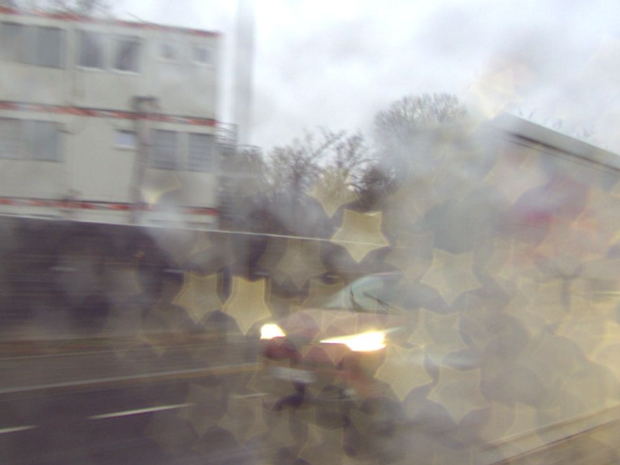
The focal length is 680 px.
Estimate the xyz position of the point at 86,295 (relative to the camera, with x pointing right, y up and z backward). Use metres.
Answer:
(-4.01, -1.09, -11.79)

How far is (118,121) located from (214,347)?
11.7 m

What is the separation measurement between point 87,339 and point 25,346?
1.39m

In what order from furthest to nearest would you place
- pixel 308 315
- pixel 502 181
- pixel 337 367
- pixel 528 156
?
pixel 528 156 → pixel 308 315 → pixel 337 367 → pixel 502 181

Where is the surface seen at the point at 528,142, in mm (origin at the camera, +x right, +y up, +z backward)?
(11345, 4546, -39172)

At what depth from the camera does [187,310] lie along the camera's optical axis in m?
13.5

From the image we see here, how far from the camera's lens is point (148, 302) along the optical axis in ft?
42.0

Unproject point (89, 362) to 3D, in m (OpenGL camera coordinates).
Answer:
(-3.10, -1.76, -9.19)

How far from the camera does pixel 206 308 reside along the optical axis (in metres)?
13.9

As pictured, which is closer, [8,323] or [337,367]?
[337,367]

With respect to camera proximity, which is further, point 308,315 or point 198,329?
point 198,329

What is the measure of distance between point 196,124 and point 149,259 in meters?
9.99

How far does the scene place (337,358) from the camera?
6855 millimetres

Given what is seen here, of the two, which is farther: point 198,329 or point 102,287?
point 198,329

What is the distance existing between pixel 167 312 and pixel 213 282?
4.48 feet

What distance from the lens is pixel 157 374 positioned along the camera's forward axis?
8.91 m

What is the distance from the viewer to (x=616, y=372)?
643 cm

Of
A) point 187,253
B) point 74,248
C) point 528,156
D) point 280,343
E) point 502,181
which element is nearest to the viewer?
point 502,181

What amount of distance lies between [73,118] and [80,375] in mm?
13954

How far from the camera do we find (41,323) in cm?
1112

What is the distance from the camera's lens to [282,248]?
51.8 ft

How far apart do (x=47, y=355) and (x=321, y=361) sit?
4619mm

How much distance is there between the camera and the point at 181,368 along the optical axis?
950 centimetres
